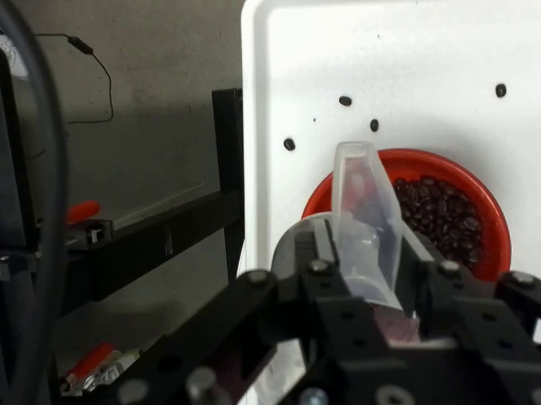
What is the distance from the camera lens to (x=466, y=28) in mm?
338

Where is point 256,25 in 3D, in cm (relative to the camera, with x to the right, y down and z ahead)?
(-1.3, -16.0, 37.3)

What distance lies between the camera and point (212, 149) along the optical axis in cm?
129.0

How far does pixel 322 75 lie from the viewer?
1.244 feet

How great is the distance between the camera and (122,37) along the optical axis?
4.228ft

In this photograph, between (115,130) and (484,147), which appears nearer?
(484,147)

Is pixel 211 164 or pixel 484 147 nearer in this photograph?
pixel 484 147

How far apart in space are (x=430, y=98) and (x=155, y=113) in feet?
3.61

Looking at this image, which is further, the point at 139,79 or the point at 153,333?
the point at 153,333

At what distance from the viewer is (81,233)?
0.45 meters

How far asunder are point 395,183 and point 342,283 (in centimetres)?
27.2

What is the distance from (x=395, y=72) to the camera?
0.36 meters

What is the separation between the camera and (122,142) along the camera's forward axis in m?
1.37

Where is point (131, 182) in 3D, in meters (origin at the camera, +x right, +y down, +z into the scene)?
(-0.464, -0.067, 1.395)

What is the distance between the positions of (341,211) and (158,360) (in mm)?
101

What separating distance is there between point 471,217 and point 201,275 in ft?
3.66

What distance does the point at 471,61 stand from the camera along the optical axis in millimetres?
341

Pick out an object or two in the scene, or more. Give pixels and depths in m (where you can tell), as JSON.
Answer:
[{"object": "black cable", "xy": [54, 203]}, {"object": "handle", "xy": [368, 230], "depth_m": 0.158}]
